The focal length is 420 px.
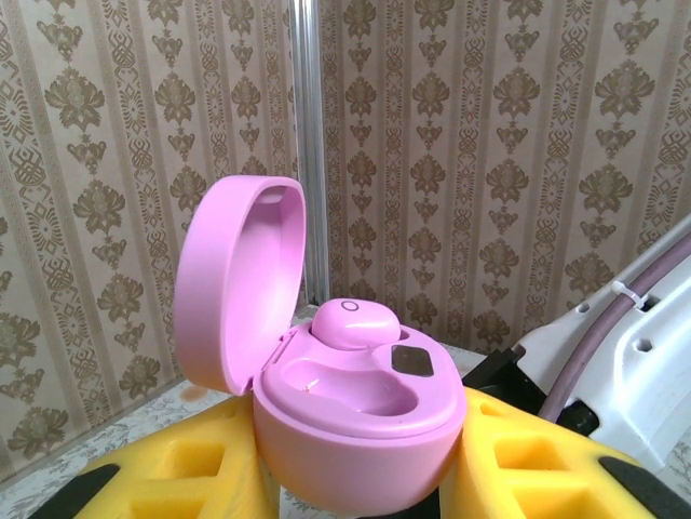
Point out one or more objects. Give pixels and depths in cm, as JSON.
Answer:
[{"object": "charging case", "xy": [356, 422], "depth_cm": 6.3}]

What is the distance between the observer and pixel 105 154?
0.560 metres

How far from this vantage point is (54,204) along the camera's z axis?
521 mm

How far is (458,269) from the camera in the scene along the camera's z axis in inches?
30.83

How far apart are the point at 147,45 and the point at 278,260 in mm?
618

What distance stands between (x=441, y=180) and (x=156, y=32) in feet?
1.634

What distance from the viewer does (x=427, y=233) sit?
0.798 meters

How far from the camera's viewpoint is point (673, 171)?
561 mm

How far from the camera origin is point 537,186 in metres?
0.664

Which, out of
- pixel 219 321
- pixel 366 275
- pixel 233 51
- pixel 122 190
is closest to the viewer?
pixel 219 321

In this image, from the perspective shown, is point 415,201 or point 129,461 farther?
point 415,201

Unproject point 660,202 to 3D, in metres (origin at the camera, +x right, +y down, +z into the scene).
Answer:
(0.433, -0.080, 0.579)

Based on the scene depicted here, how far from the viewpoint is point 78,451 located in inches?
21.38

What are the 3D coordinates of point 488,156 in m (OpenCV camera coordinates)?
(0.230, -0.171, 0.692)

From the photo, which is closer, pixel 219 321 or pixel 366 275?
pixel 219 321

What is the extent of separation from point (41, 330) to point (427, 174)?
24.88 inches

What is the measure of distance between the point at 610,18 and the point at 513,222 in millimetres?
305

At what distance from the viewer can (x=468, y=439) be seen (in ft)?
0.231
